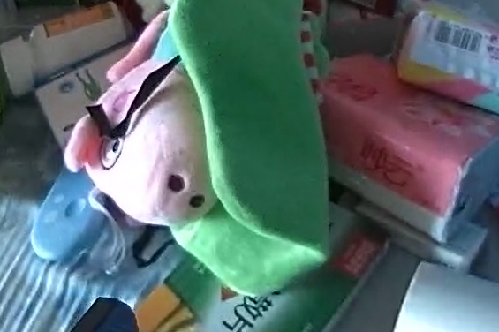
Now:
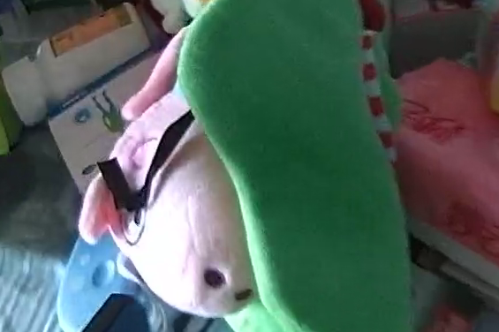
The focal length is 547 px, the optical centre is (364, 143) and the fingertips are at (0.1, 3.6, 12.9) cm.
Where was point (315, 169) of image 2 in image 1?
[263, 96]
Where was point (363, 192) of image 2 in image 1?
[297, 118]
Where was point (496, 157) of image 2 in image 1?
[400, 111]
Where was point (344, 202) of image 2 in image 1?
[282, 123]
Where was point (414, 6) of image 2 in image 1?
[347, 14]
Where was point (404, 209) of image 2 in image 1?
[326, 145]
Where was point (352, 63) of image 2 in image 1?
[294, 28]
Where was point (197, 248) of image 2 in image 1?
[164, 158]
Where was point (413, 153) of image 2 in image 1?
[335, 104]
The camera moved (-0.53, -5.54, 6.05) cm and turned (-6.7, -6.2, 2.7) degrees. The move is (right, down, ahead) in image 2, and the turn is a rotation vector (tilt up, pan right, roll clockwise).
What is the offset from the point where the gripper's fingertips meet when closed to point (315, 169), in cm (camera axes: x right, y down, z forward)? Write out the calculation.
In image 1: (263, 96)
Lens distortion: small
Without the rotation = (263, 96) rotated by (6.7, 6.2, -2.7) degrees = (319, 35)
Parallax in y = 35 − 169 = -134 px
Pixels from centre = 35 − 143 = -108 px
Depth = (focal length × move down − pixels from centre × move ahead) ÷ parallax = (547 × (-5.54) − (-108) × 6.05) ÷ (-134) = (-3030.38 − (-653.4)) ÷ (-134) = -2376.98 ÷ (-134) = 17.7 cm
Right of the camera = (x − centre x) × depth ÷ focal length = (315 − 364) × 17.7 ÷ 547 = -1.6 cm
Down from the camera = (y − centre y) × depth ÷ focal length = (169 − 143) × 17.7 ÷ 547 = 0.8 cm
From the fingertips = (right, down, depth) − fingertips = (-1.6, 0.8, 17.7) − (0.1, 3.6, 12.9) = (-1.7, -2.8, 4.8) cm
Would closing now pinch that exact spot? no
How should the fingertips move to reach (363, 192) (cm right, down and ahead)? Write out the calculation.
In image 1: (297, 118)
Lens distortion: small
Without the rotation = (297, 118) rotated by (6.7, 6.2, -2.7) degrees = (354, 55)
Parallax in y = 55 − 192 = -137 px
Pixels from centre = 55 − 143 = -88 px
Depth = (focal length × move down − pixels from centre × move ahead) ÷ parallax = (547 × (-5.54) − (-88) × 6.05) ÷ (-137) = (-3030.38 − (-532.4)) ÷ (-137) = -2497.98 ÷ (-137) = 18.2 cm
Right of the camera = (x − centre x) × depth ÷ focal length = (363 − 364) × 18.2 ÷ 547 = 0.0 cm
Down from the camera = (y − centre y) × depth ÷ focal length = (192 − 143) × 18.2 ÷ 547 = 1.6 cm
From the fingertips = (right, down, depth) − fingertips = (0.0, 1.6, 18.2) − (0.1, 3.6, 12.9) = (-0.1, -2.0, 5.3) cm
Would closing now pinch that exact spot? no
